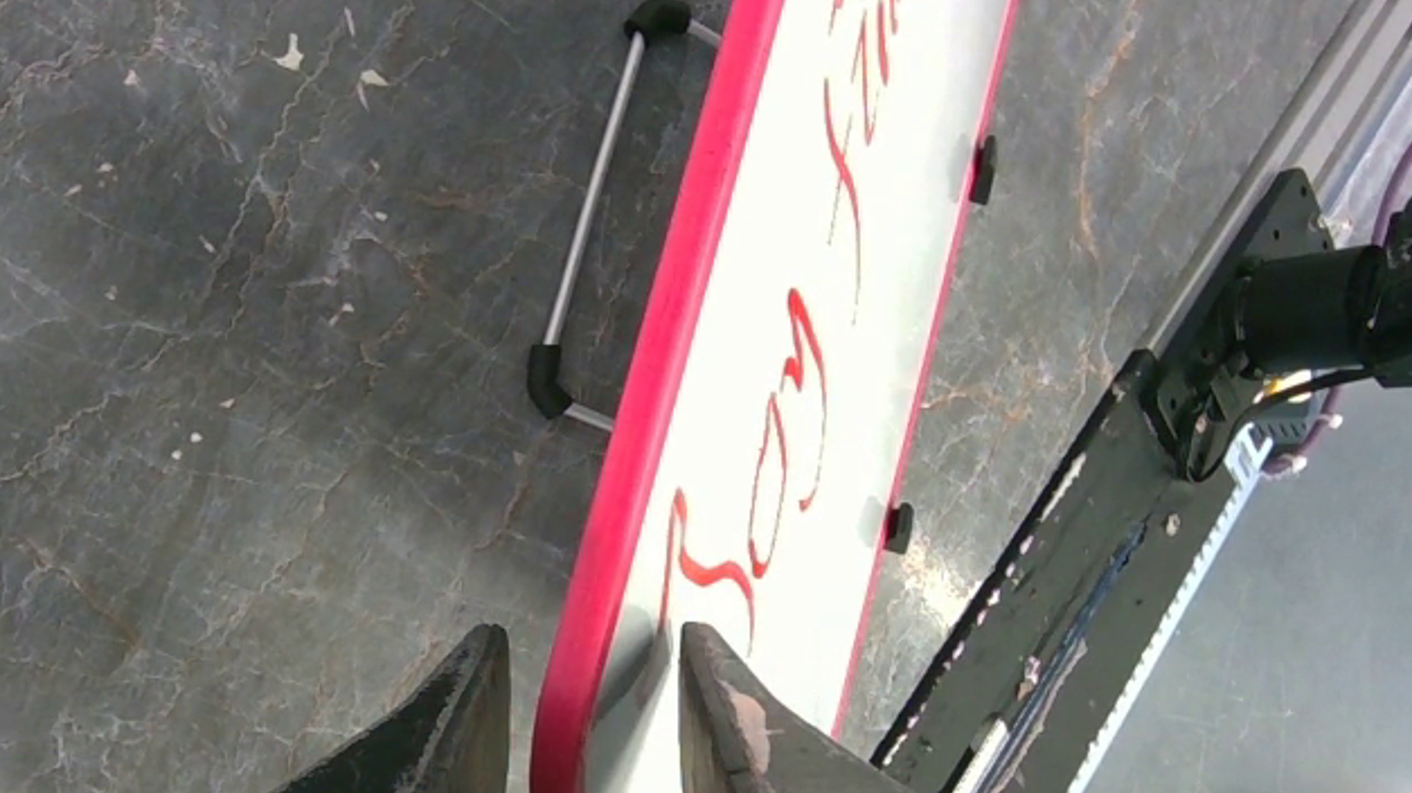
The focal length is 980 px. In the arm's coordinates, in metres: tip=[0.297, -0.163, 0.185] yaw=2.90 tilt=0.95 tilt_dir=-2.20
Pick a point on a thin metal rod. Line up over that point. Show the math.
Thin metal rod: pixel (638, 46)
Where the gripper would land: (590, 645)
Offset right in the image ≈ 0.109 m
Offset up in the image ≈ 0.183 m
Image right, in the arm's axes = (cos(yaw), sin(yaw)) = (cos(2.90), sin(2.90)) = (-0.971, 0.239)
Image up, in the arm's axes = (-sin(yaw), cos(yaw)) = (-0.239, -0.971)
Move = offset right × image right + offset up × image up = 0.109 × (-0.971, 0.239) + 0.183 × (-0.239, -0.971) = (-0.150, -0.152) m
Target = tip + move = (0.297, -0.163) + (-0.150, -0.152) = (0.147, -0.315) m
Distance to move = √((-0.150)² + (-0.152)²) = 0.214 m
Lined up already (within 0.02 m)? 0.214 ≥ 0.02, so no
